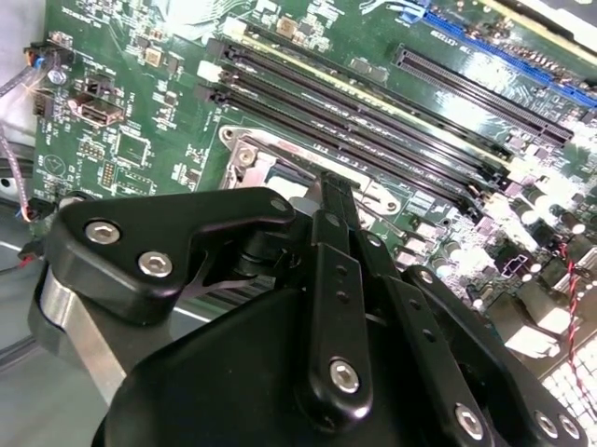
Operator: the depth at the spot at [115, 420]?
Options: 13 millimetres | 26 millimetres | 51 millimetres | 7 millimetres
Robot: 51 millimetres
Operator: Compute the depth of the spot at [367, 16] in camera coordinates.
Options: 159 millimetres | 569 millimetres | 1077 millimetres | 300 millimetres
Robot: 159 millimetres
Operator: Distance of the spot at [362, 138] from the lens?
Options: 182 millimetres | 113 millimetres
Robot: 182 millimetres
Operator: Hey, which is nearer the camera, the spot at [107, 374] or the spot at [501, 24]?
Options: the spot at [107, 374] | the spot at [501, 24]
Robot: the spot at [107, 374]
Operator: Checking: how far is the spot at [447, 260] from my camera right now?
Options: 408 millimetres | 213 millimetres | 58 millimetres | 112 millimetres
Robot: 213 millimetres
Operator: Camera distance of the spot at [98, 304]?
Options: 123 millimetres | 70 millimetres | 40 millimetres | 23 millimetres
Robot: 70 millimetres
